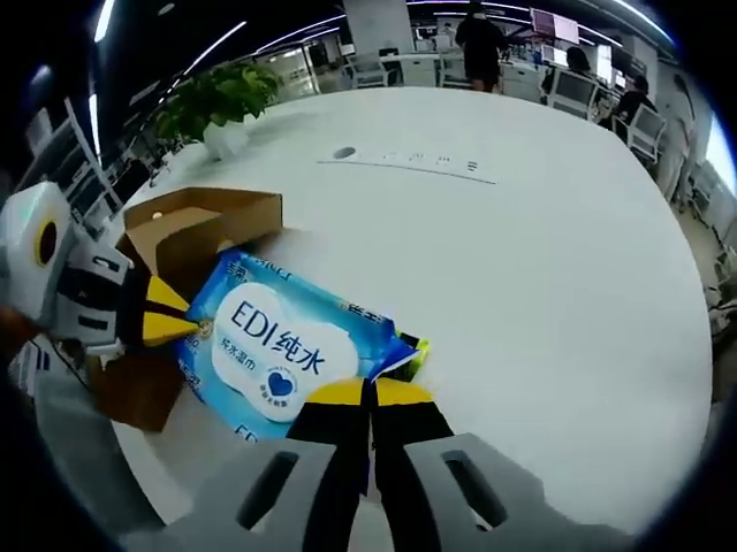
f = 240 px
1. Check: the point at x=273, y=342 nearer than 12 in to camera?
yes
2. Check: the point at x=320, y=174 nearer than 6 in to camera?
no
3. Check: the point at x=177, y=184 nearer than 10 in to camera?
no
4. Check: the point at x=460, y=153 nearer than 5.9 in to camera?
no
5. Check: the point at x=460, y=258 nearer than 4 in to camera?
no
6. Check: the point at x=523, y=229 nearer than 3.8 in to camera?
no
